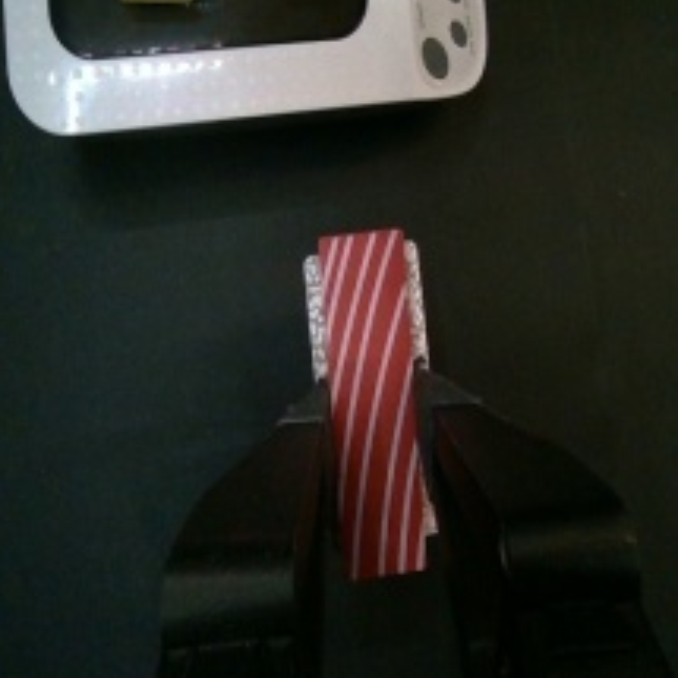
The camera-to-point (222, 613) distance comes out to 7.2 cm.
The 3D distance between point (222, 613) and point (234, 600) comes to 0.2 cm.
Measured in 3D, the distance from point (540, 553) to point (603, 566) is 0.9 cm.
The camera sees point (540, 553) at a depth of 7.1 cm.
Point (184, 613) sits 7.2 cm from the camera.
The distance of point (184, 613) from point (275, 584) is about 1.3 cm.
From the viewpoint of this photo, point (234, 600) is 7.2 cm away.
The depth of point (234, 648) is 7.2 cm.
